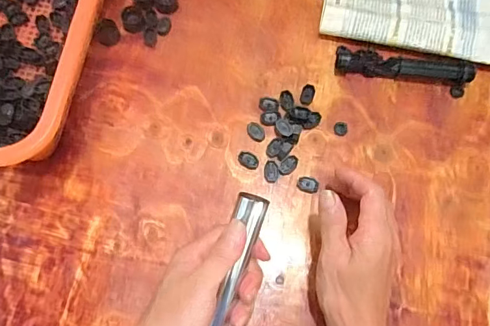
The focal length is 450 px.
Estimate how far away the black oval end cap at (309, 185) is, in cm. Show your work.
Opposite edges: (296, 185), (319, 185)
Physical span ~ 2.3 cm
Apparent span = 319 - 296 = 23 px
Distance = focal length * physical span / apparent span = 450 * 2.3 / 23 = 45.0 cm
